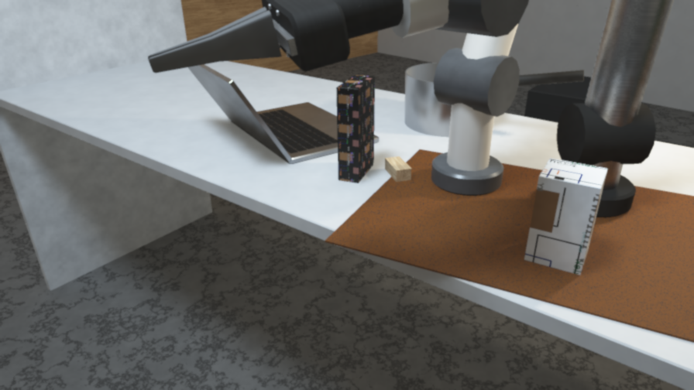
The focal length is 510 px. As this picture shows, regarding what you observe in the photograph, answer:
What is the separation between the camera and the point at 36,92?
1.440m

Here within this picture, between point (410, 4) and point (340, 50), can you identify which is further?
point (410, 4)

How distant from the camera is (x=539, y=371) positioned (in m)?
1.393

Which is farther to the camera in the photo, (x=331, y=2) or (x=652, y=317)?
(x=652, y=317)

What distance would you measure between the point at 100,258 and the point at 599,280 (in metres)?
1.729

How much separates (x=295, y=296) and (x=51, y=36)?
1096 millimetres

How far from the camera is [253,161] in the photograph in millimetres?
977

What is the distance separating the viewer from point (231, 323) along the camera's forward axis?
158.1cm

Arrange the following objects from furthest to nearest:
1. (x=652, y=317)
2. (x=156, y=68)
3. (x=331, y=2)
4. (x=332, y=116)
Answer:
(x=332, y=116) > (x=652, y=317) > (x=156, y=68) > (x=331, y=2)

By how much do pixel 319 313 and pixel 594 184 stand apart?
1.161m

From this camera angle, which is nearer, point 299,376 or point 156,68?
point 156,68

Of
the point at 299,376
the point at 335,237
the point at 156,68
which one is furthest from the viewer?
the point at 299,376

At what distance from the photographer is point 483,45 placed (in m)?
0.761

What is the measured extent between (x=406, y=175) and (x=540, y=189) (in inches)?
11.72

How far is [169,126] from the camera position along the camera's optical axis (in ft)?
3.822

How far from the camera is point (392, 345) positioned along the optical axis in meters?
1.487

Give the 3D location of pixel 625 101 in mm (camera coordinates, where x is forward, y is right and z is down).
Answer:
(698, 382, -128)

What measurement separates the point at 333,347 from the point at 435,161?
814 mm

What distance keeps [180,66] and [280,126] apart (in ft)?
2.262

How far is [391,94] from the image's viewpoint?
137.7 centimetres

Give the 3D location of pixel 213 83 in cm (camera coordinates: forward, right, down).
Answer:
(97.8, -25.7, -21.4)

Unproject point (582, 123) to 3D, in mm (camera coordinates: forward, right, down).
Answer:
(724, 334, -102)

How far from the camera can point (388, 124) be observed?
45.73 inches
